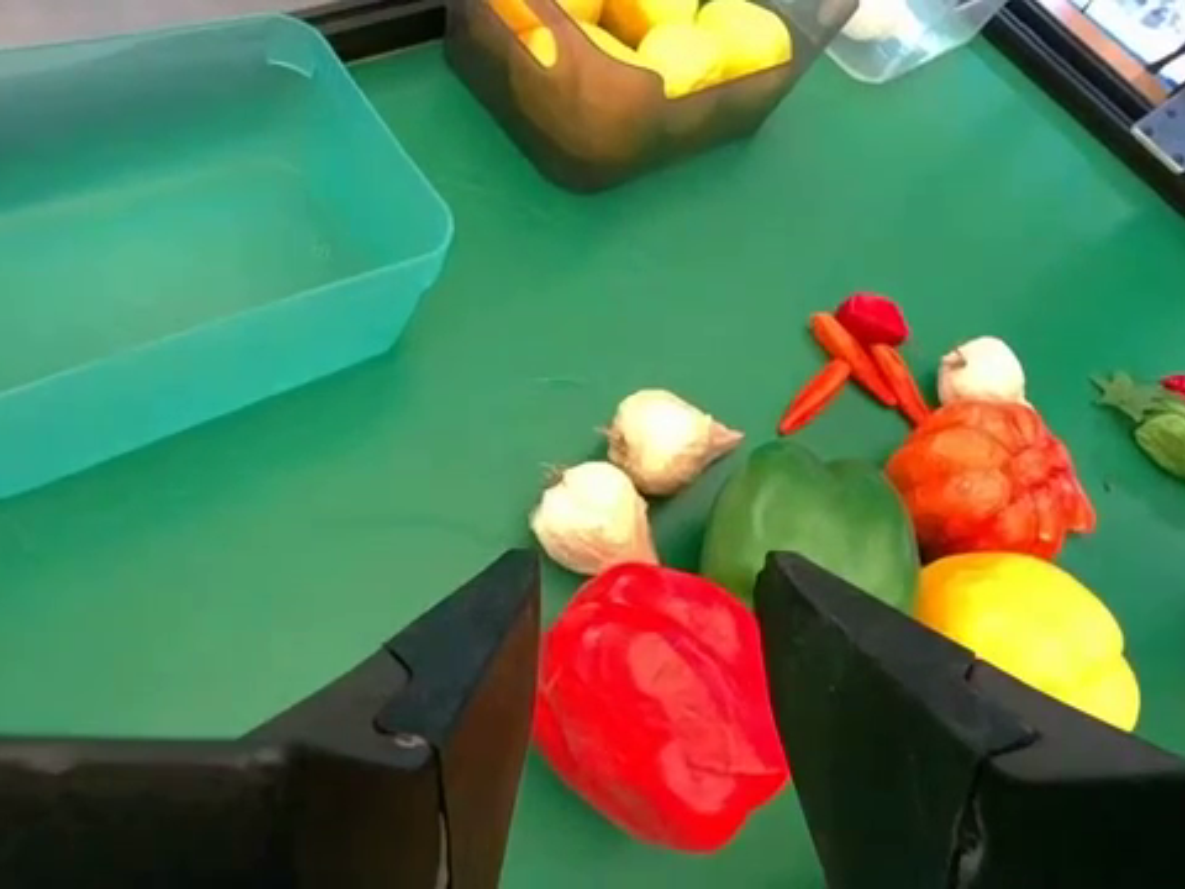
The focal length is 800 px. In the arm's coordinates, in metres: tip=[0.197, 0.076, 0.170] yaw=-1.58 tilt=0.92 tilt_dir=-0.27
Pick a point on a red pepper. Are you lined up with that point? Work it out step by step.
Red pepper: pixel (660, 700)
Spot straight below the gripper: (408, 776)
Gap right in the image ≈ 0.057 m
Gap up in the image ≈ 0.014 m
Image right, in the arm's axes = (cos(yaw), sin(yaw)) = (cos(-1.58), sin(-1.58)) = (-0.009, -1.000)
Image up, in the arm's axes = (-sin(yaw), cos(yaw)) = (1.000, -0.009)
Move = gap right * image right + gap up * image up = 0.057 * (-0.009, -1.000) + 0.014 * (1.000, -0.009) = (0.013, -0.057) m
Target = tip + move = (0.197, 0.076) + (0.013, -0.057) = (0.210, 0.019) m
Distance to move = sqrt(0.013^2 + (-0.057)^2) = 0.058 m
Lined up (within 0.02 m)? 0.058 >= 0.02, so no
